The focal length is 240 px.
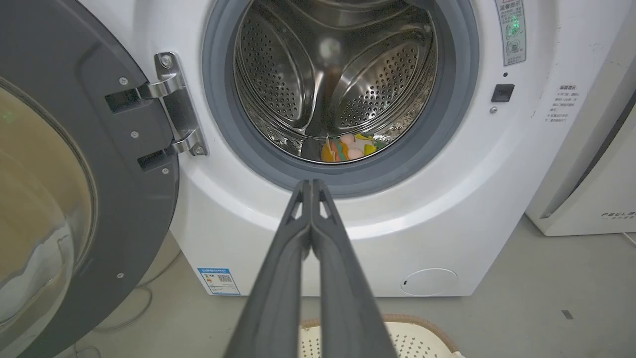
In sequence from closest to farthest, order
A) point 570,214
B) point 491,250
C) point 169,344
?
point 491,250
point 169,344
point 570,214

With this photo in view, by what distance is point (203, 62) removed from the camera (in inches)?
11.56

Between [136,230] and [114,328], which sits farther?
[114,328]

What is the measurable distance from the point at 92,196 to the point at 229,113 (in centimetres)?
18.2

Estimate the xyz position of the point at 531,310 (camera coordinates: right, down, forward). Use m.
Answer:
(0.494, 0.313, 0.526)

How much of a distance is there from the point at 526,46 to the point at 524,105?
7.2 cm

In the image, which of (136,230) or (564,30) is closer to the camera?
(564,30)

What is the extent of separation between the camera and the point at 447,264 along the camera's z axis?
1.533 ft

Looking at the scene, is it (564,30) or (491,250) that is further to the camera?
(491,250)

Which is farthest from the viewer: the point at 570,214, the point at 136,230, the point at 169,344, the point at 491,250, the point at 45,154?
the point at 570,214

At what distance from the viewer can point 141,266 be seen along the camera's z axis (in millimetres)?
333

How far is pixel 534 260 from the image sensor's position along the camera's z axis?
0.628m

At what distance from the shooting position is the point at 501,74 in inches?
11.20

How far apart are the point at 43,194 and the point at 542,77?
0.501m

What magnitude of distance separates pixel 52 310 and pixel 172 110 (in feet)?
0.811

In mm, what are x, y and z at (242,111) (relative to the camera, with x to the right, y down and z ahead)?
(-120, -102, 399)

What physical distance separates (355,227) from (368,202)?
61 millimetres

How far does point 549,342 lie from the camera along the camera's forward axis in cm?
46.9

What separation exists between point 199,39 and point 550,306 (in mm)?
859

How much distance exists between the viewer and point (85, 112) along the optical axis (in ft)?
0.759

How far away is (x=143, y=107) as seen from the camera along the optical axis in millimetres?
265

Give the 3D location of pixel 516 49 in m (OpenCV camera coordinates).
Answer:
(0.232, -0.142, 0.267)

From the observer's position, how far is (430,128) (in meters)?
0.344
